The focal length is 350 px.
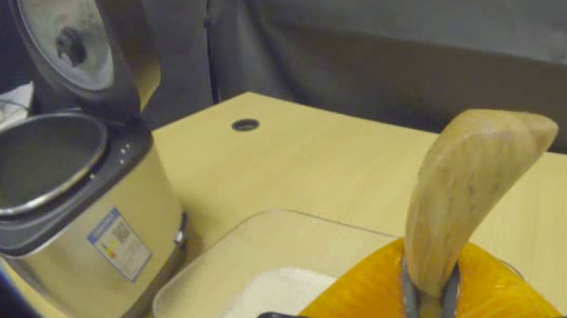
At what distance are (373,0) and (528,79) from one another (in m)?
0.321

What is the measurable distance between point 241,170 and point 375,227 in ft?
0.809

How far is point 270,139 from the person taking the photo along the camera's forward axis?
637 mm

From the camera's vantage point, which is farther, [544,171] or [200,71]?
[200,71]

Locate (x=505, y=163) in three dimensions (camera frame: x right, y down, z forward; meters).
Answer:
(0.059, 0.003, 0.080)

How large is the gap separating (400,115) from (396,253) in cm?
56.8

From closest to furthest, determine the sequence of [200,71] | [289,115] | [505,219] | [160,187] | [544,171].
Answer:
[160,187] → [505,219] → [544,171] → [289,115] → [200,71]

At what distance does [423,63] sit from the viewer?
1.771 ft

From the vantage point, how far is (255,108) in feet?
2.657

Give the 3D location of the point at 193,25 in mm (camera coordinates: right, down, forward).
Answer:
(-301, -418, 951)

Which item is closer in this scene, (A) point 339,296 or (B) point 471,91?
(A) point 339,296

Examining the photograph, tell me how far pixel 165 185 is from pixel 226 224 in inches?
5.53

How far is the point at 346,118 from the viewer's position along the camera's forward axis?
27.05 inches

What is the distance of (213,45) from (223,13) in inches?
4.98

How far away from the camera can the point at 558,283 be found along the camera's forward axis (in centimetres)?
23.6

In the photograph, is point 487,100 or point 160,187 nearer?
point 160,187

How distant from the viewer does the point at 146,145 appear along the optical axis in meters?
0.274

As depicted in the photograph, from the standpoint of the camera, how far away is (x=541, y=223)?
0.316 meters

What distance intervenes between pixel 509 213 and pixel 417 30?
0.375m

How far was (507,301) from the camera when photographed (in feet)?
0.267

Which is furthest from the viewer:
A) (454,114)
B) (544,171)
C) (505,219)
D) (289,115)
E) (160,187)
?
(289,115)

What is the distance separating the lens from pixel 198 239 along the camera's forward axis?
1.319ft

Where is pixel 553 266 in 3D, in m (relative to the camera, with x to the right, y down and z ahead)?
(0.251, 0.138, 0.256)
